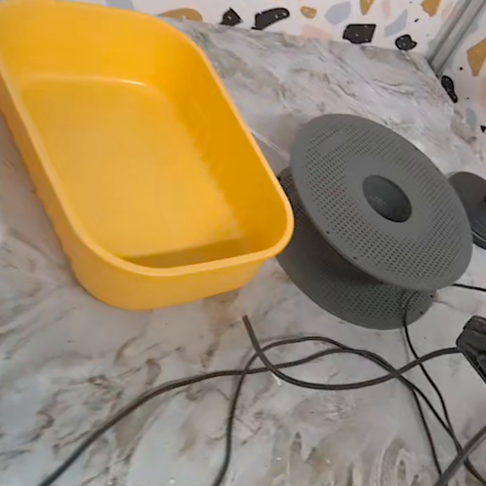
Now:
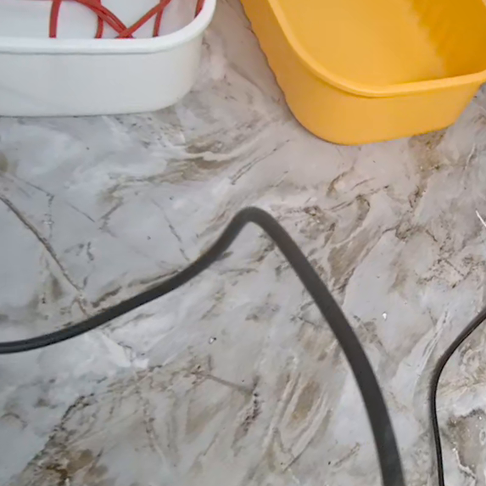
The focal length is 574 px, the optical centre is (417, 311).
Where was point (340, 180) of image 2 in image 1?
[129, 345]
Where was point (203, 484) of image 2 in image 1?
out of view
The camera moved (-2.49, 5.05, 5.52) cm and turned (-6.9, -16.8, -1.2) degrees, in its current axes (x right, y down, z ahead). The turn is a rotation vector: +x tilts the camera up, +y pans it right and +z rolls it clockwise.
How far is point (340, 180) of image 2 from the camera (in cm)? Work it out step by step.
Match in image 1: (129, 345)
Lens distortion: small, but non-square pixels can throw off triangulation
Estimated depth: about 38.9 cm
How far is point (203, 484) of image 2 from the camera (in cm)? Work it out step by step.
Match in image 1: out of view, so can't triangulate
Estimated depth: about 28.5 cm
